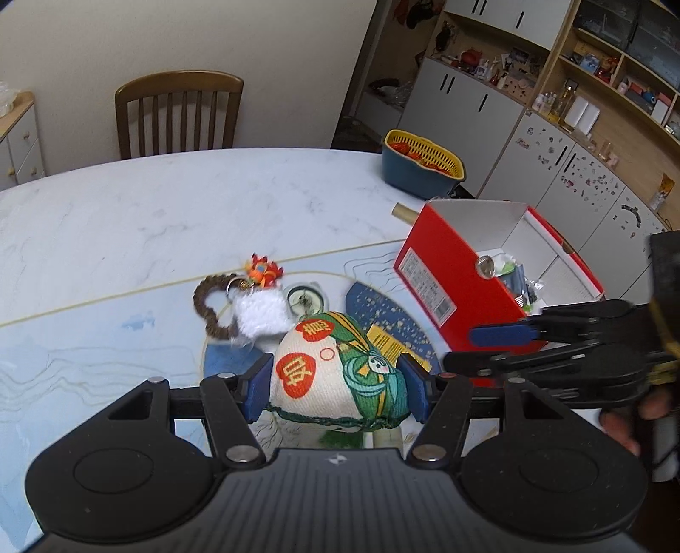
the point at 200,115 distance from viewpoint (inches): 38
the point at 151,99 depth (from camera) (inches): 32
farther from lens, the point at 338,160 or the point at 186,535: point at 338,160
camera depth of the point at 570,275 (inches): 17
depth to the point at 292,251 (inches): 16
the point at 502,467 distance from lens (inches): 2
